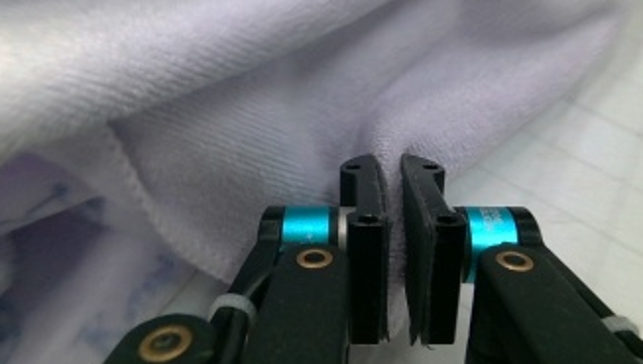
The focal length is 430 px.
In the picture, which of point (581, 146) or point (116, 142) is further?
point (581, 146)

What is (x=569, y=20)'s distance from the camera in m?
0.139

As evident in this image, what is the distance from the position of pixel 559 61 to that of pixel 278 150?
0.330 ft

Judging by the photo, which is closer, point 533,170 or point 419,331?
point 419,331

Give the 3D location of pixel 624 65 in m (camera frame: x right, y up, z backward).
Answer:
(0.109, 0.042, -0.146)

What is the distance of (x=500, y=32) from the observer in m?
0.134

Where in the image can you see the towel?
(274, 54)

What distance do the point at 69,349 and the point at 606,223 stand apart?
14.4cm

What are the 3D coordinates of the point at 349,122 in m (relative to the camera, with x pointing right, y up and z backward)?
(0.008, 0.016, -0.113)

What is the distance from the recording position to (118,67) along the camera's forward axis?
2.82 inches

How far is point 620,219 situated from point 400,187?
73 mm

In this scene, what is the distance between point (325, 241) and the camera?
0.081m

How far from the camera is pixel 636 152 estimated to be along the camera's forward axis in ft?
0.431

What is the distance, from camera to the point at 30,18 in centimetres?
7.2

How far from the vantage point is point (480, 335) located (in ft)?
0.238

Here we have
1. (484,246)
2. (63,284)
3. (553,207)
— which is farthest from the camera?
(553,207)

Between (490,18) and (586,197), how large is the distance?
6.3 cm

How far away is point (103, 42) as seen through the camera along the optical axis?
0.236 feet
